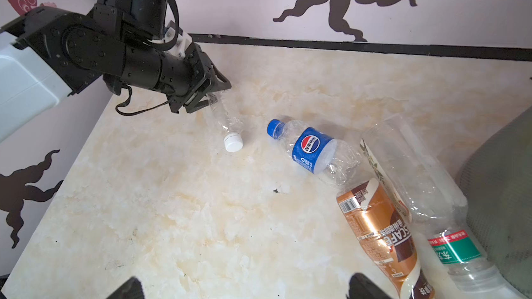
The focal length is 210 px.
Relative to the bottle at [425, 192], which way, left or right in the camera view, is the gripper's sideways misalignment? -> left
If air were blown at the bottle at [425, 192] from the outside inward toward the photo's middle, which way would the bottle at [425, 192] be pushed, right or left? -> left
Which direction should the bottle at [425, 192] be pushed, toward the camera or away from the camera, so it ends up the same distance from the lens as the blue cap at [276, 125]? -> away from the camera
